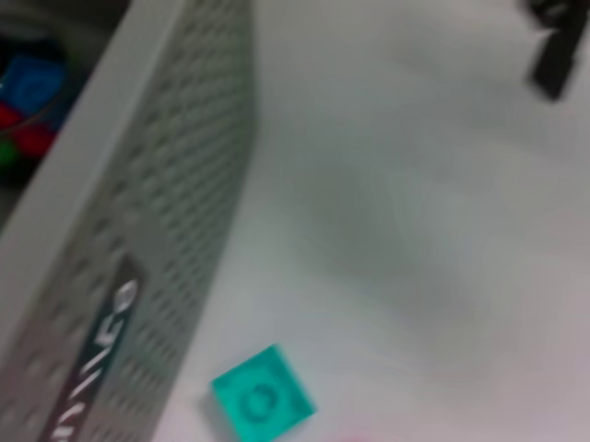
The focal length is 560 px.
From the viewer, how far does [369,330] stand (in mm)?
245

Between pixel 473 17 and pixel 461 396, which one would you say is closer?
pixel 461 396

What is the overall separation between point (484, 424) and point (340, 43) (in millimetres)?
208

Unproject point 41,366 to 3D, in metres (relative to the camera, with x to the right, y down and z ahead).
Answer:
(-0.049, 0.029, 0.113)

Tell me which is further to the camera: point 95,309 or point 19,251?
point 95,309

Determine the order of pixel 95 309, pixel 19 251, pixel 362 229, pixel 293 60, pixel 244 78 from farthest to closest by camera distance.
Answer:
pixel 293 60 → pixel 362 229 → pixel 244 78 → pixel 95 309 → pixel 19 251

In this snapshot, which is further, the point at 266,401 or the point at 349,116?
the point at 349,116

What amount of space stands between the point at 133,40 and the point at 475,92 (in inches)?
9.09

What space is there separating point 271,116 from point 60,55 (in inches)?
4.06

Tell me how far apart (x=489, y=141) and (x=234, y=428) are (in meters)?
0.187

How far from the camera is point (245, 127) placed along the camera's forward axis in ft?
0.792

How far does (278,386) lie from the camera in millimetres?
228

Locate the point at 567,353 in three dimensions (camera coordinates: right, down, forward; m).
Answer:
(0.119, 0.055, 0.242)

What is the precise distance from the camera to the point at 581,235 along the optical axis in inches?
10.47

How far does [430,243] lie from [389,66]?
0.106 meters

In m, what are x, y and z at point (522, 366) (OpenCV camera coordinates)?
(0.098, 0.060, 0.239)

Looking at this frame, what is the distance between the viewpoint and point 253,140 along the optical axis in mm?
272

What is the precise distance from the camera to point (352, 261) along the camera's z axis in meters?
0.259

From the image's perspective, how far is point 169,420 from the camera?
0.754 feet

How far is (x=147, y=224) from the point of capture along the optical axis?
0.481 feet

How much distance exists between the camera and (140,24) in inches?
4.59

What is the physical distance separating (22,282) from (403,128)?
0.232m

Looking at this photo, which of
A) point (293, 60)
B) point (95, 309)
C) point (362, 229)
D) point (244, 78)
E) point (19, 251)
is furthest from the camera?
point (293, 60)
